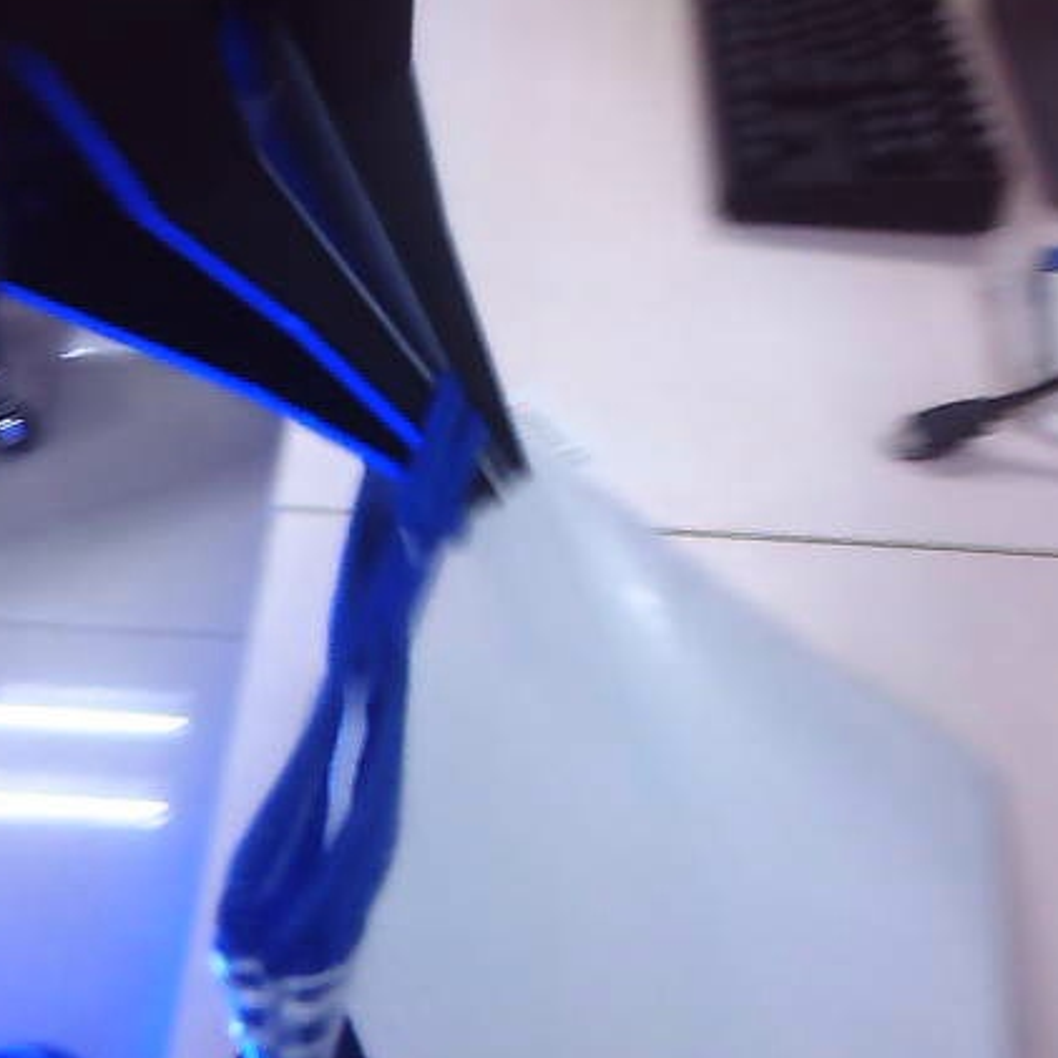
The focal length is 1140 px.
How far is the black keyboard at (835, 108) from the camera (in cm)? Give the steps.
Physical size ≈ 13.1 cm
Edge pixels: (707, 108), (978, 108)
Apparent size = 978 - 707 = 271 px
Depth = focal length * physical size / apparent size = 1140 * 13.1 / 271 = 55.1 cm
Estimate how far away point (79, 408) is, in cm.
169.9
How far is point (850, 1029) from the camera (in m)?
0.34
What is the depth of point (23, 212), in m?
0.16
